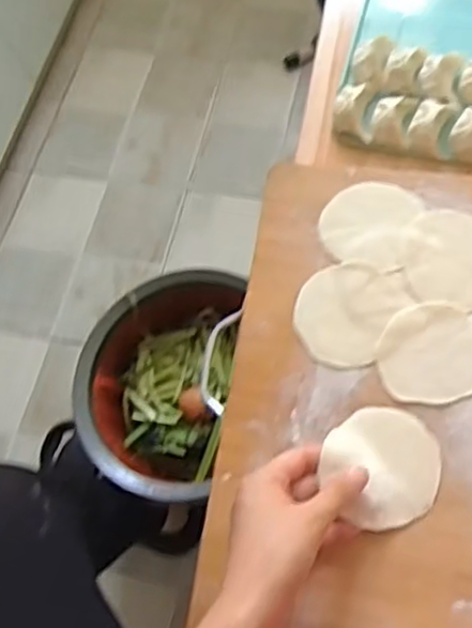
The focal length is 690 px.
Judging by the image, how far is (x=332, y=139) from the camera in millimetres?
600

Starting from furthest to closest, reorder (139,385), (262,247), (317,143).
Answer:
(139,385) → (317,143) → (262,247)

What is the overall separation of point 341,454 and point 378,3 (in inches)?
17.05

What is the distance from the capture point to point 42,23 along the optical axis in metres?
1.43

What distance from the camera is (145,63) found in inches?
53.96

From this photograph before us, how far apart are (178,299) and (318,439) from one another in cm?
44.6

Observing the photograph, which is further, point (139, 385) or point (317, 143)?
point (139, 385)

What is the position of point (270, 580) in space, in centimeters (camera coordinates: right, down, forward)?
(2.1, 14.0, 39.9)

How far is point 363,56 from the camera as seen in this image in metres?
0.59

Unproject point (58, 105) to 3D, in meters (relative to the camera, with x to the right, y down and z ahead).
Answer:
(-0.354, -0.425, 1.407)

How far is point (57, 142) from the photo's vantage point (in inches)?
53.05

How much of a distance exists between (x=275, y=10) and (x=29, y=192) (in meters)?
0.61

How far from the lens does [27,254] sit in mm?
1241

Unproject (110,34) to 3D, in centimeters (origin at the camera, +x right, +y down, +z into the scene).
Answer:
(-26.3, -59.1, 143.9)

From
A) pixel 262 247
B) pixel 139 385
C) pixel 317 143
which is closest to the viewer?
pixel 262 247

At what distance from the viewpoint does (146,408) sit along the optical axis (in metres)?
0.91

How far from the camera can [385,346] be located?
0.51m

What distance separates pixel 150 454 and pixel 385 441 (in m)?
0.47

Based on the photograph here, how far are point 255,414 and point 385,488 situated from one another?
104mm

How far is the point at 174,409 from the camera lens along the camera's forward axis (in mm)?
910

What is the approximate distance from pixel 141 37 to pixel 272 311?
1081 millimetres

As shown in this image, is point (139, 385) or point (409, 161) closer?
point (409, 161)
